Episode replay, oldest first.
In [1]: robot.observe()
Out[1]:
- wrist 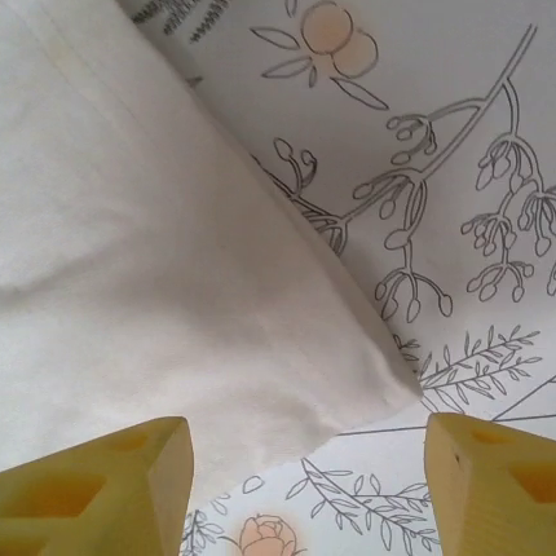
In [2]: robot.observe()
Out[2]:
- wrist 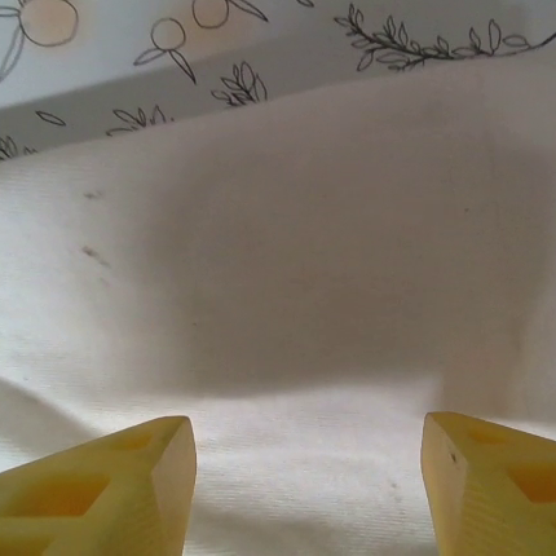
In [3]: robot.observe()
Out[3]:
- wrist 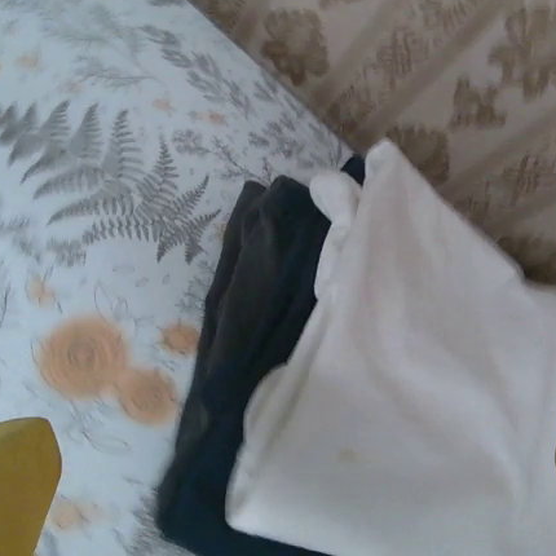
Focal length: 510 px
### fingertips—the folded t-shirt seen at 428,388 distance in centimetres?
17.7

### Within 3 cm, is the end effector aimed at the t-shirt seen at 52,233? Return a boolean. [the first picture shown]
False

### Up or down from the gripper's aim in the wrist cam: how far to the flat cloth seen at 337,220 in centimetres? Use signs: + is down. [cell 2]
-3.5

